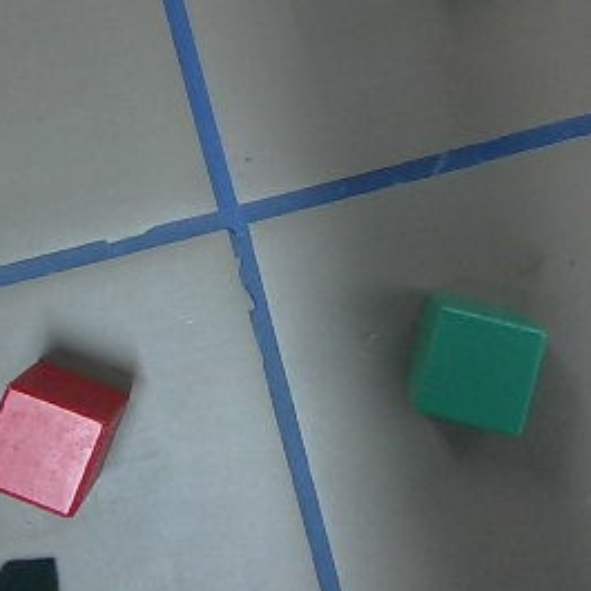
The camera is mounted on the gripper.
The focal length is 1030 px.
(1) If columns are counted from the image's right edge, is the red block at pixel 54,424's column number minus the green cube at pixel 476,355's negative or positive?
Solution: positive
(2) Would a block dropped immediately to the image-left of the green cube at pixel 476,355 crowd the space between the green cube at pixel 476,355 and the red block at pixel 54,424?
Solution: yes
